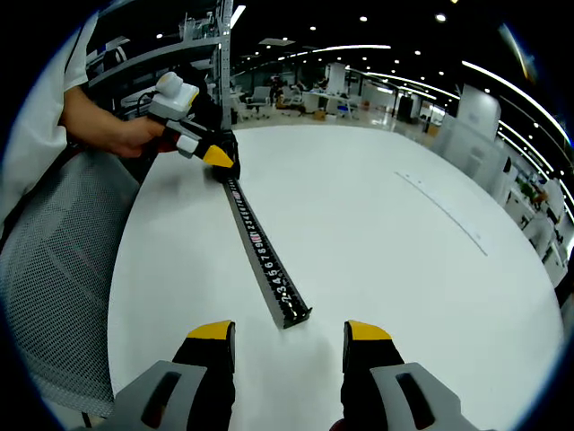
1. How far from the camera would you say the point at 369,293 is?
0.171 m.
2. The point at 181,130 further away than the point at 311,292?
Yes.
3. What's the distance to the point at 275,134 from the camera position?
0.575 m.
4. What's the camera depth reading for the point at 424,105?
3.638 m.
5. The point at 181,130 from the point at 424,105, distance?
6.367 m.
